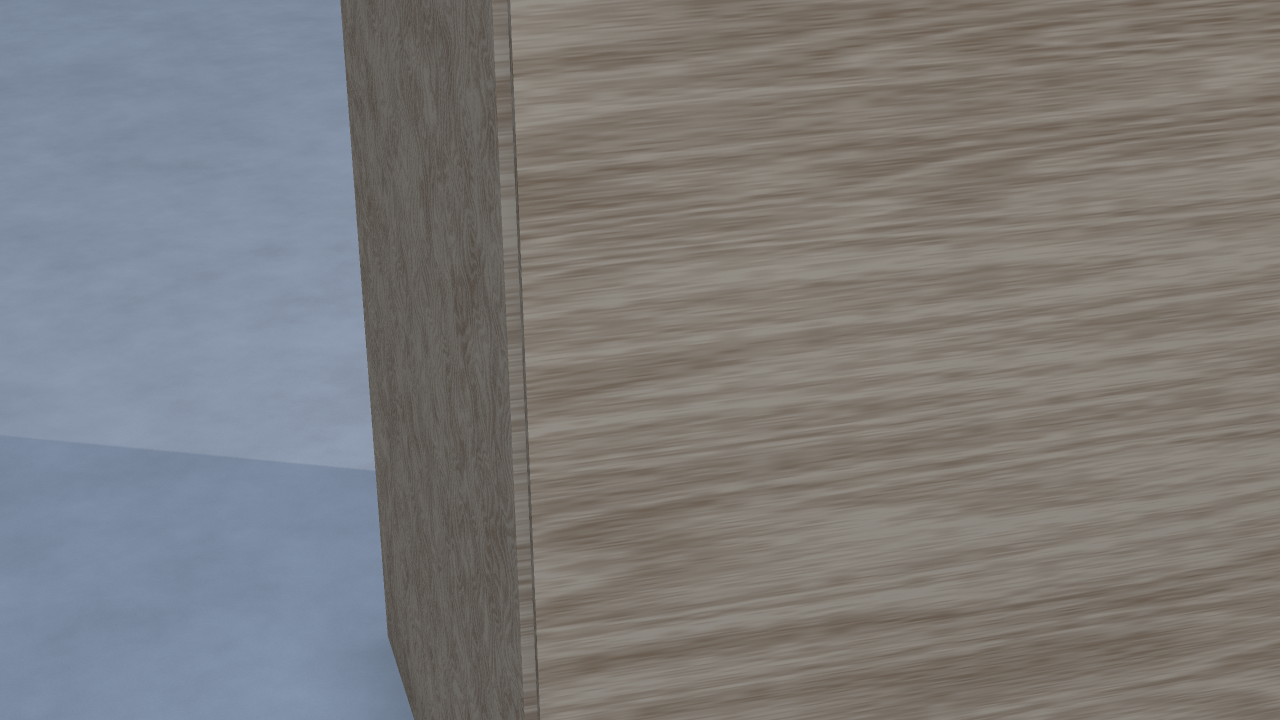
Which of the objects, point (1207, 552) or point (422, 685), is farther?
point (422, 685)

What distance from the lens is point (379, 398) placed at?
2.694 feet

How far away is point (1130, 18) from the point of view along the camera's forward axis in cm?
53.8

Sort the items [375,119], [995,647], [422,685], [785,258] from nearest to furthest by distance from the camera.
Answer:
1. [785,258]
2. [995,647]
3. [375,119]
4. [422,685]

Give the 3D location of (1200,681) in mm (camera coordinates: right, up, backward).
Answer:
(170, -97, -630)

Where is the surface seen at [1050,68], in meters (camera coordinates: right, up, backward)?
(0.106, 0.075, -0.537)

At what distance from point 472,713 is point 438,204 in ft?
0.561

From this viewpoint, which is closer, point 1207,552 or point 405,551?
point 1207,552

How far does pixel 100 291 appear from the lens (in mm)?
1281

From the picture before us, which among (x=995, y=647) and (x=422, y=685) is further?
(x=422, y=685)

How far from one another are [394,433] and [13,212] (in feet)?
2.388

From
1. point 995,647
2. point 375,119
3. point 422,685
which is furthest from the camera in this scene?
point 422,685

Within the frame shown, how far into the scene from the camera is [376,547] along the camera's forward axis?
97.3 centimetres

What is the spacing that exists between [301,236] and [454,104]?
82.0 cm

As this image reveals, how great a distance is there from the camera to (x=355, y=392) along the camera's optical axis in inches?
44.71

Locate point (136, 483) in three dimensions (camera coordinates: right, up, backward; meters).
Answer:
(-0.251, -0.062, -1.038)

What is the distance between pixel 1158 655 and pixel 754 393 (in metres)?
0.164

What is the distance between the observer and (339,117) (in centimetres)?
161.4

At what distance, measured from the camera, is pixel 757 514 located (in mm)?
565

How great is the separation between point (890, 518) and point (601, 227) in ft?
0.407

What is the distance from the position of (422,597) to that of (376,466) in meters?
0.110

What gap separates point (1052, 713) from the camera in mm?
619

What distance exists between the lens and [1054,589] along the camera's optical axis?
0.602m
